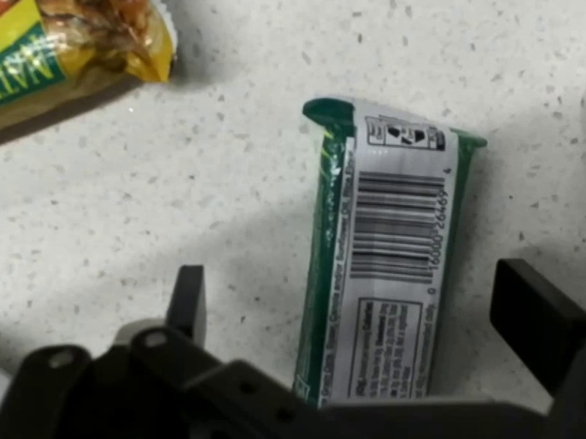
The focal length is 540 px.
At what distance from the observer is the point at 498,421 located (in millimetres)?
96

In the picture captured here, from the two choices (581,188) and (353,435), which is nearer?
(353,435)

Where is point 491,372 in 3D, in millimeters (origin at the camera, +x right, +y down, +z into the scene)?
(71, 55, 199)

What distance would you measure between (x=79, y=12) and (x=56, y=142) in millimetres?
48

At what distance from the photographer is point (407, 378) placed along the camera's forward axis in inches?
7.10

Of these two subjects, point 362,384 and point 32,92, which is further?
point 362,384

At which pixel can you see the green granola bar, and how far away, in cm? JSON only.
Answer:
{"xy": [390, 257], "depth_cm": 17.2}

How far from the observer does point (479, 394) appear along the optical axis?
200 millimetres

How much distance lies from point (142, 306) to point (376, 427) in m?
0.117

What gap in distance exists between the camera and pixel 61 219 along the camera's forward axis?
0.180 m

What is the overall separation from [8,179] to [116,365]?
100 mm

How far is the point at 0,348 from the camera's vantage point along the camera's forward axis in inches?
7.28

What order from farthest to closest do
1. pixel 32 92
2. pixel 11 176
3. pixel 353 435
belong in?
1. pixel 11 176
2. pixel 32 92
3. pixel 353 435

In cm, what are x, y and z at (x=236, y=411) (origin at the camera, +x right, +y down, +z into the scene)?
(-0.9, 3.1, 8.6)

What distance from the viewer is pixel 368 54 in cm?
17.8

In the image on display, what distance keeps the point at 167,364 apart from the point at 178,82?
0.340 ft

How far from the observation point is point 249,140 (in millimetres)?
180

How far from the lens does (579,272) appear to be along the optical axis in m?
0.194
